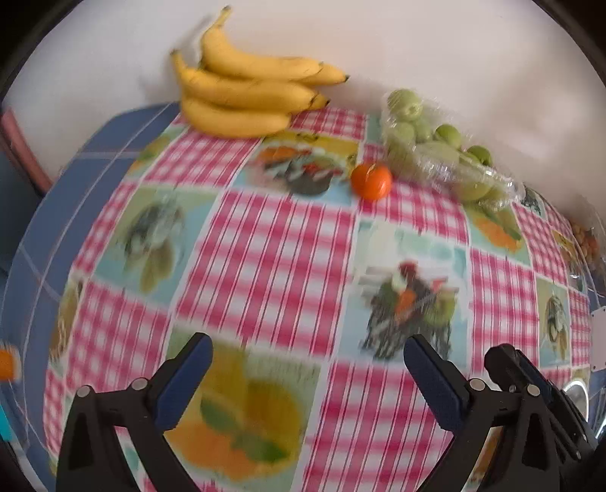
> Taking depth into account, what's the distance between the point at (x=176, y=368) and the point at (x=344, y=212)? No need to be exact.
about 176 mm
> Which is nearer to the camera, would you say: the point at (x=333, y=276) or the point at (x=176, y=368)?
the point at (x=176, y=368)
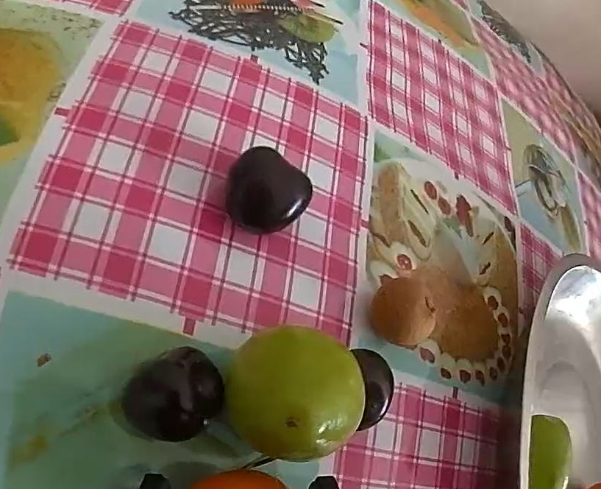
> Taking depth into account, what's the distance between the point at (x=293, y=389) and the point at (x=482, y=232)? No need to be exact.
about 179 mm
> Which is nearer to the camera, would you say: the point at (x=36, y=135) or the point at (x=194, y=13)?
the point at (x=36, y=135)
